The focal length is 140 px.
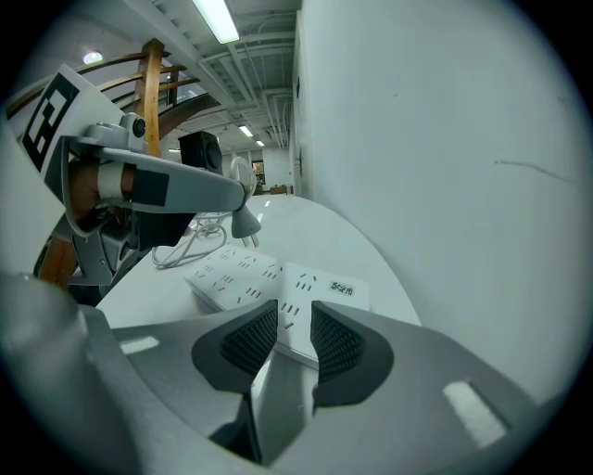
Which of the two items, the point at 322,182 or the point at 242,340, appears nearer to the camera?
the point at 242,340

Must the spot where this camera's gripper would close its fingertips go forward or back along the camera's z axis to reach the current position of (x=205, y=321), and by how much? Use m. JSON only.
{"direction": "back", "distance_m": 0.040}

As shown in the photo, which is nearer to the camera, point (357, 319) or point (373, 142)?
point (357, 319)

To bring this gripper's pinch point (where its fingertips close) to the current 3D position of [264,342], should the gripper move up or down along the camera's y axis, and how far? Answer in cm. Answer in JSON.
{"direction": "down", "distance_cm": 2.5}

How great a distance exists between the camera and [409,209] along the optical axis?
0.505 feet

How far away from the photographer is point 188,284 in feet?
0.527

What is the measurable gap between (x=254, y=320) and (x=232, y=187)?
8.8cm

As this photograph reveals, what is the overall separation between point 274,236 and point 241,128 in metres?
3.997

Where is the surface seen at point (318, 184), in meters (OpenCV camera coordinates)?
(0.125, -0.257, 0.695)

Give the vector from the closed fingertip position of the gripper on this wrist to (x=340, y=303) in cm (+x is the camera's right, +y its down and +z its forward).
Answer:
(4.9, 1.0, 1.0)

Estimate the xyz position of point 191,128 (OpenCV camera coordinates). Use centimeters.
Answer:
(-261.3, -269.0, 259.8)

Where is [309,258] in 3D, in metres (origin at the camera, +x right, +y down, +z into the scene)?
(0.027, 0.041, 0.232)

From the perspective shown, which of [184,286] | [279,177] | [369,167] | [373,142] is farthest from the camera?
[279,177]

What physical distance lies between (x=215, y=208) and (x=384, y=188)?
0.785ft

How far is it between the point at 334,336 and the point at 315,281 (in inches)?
2.84

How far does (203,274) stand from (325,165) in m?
0.547

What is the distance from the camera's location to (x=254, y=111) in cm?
239.3

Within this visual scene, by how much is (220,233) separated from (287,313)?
0.315 meters

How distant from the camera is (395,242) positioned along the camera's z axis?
187 mm

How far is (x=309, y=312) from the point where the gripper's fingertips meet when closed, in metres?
0.026

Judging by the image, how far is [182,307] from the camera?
0.478 ft

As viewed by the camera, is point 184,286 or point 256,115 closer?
point 184,286

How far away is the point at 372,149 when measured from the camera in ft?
0.699

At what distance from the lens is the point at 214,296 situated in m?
0.131

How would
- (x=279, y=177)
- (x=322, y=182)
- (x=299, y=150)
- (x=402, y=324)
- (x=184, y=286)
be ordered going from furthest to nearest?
(x=279, y=177) > (x=299, y=150) > (x=322, y=182) > (x=184, y=286) > (x=402, y=324)

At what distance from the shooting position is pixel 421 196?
13.1cm

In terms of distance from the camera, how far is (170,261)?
0.800 feet
